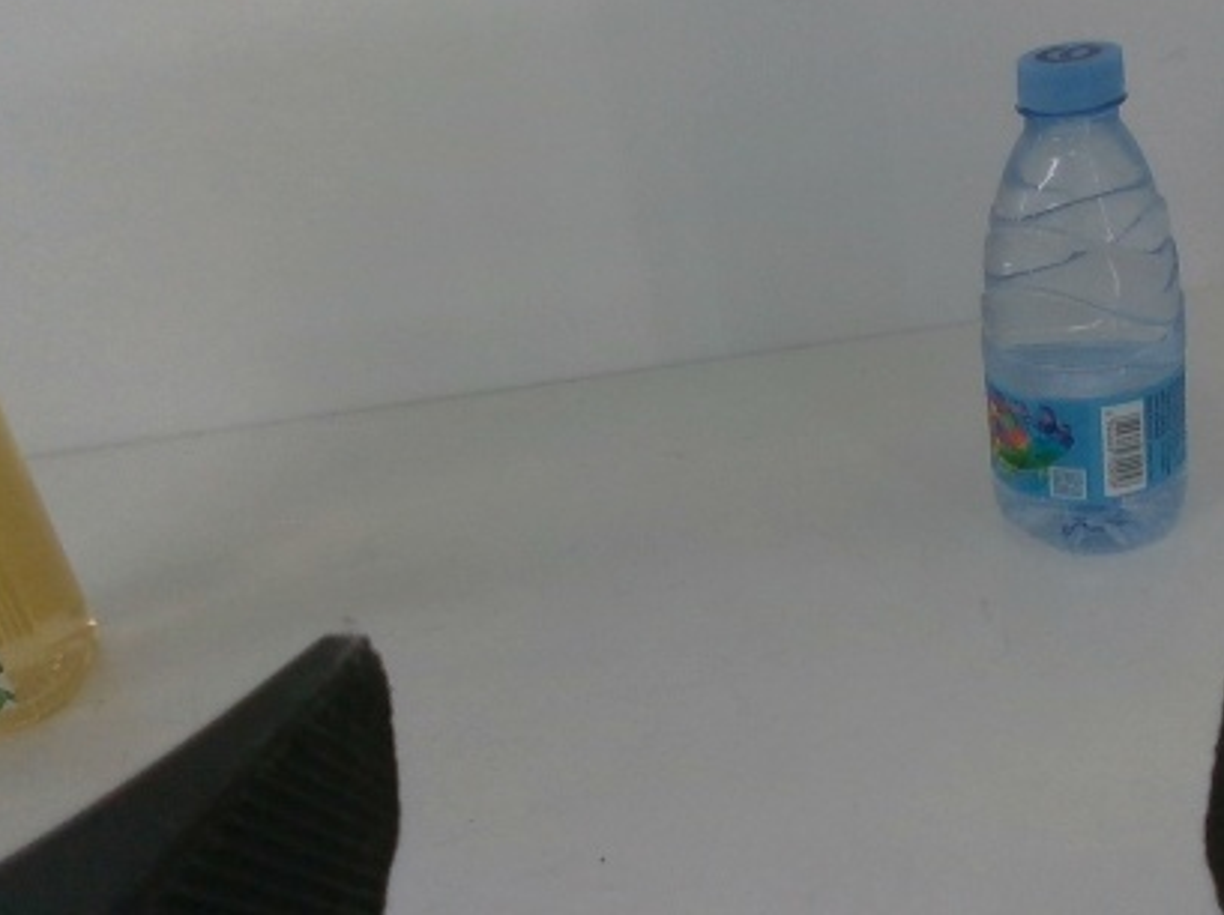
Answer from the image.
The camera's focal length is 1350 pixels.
Q1. how long is the blue-capped bottle near (x=1081, y=306)
A rough figure will do. Don't use digits.
A1. sixteen centimetres

Q2. Would the blue-capped bottle near (x=1081, y=306) go between two walls 10 centimetres apart? Return a boolean.
A2. true

Q3. What distance separates the blue-capped bottle near (x=1081, y=306) from the camera? A rough figure will do. Don't use digits.
A3. forty-one centimetres

